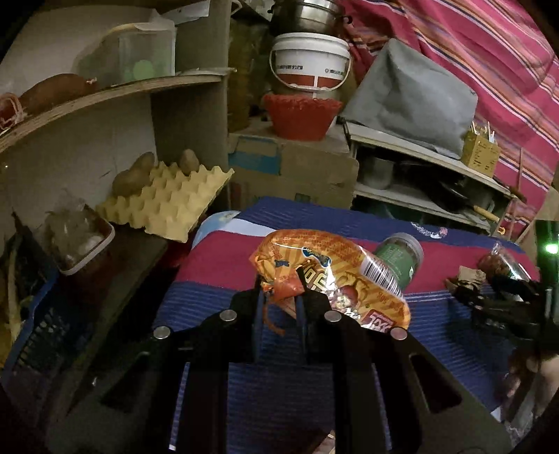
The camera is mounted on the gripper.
Q1. How far away does the striped cloth at (437,349) sit from the point where this was shot in cm? Reply in plain English.
A1. Roughly 15 centimetres from the viewpoint.

Q2. what depth is pixel (309,150) at
(Unit: cm) Reply in plain English.
A2. 53 centimetres or so.

Q3. For this image, is the camera closer to pixel (340,319) or not, when compared with the orange snack bag at (332,276)?
A3. yes

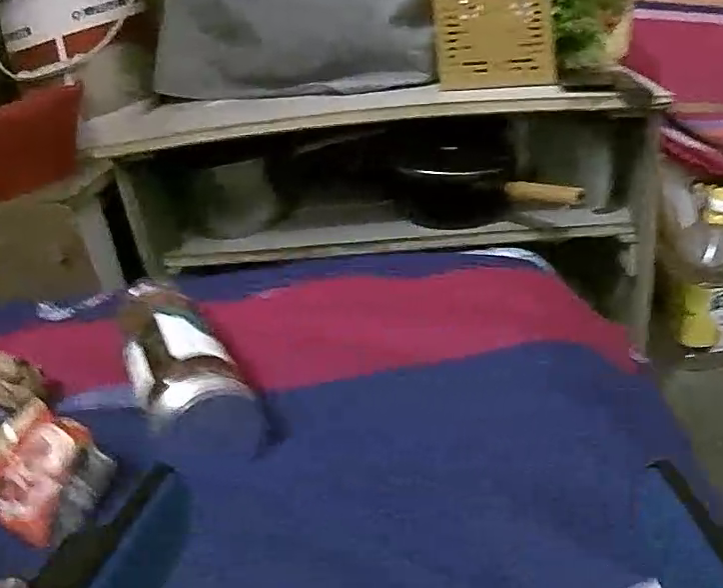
Q4. How far away does the oil bottle at (716,278) sit from the point where this was shot in cm? Reply in plain English.
A4. Roughly 97 centimetres from the viewpoint.

Q5. what depth is pixel (591,544) at
(Unit: cm) Reply in plain English.
A5. 23 centimetres or so.

Q6. For this image, is the camera closer to pixel (677,120) or not, when compared with pixel (41,250)?
A6. no

